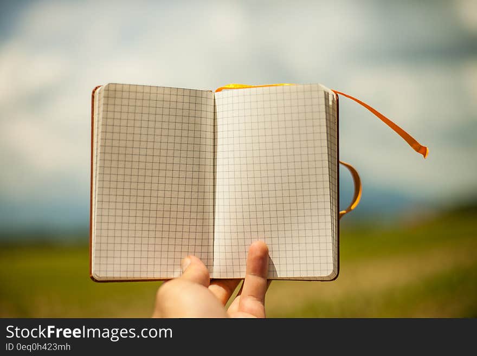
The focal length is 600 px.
the grid paper page seen at (152, 181) tip-to-tip length:
14.1 cm.
the open notebook width (real):
18.2 cm.
sensor-to-open notebook distance:
45.6 cm.
the grid paper page seen at (152, 181) aperture needed:
8.8 cm.
camera range to the grid paper page seen at (152, 181):
44.2 cm.
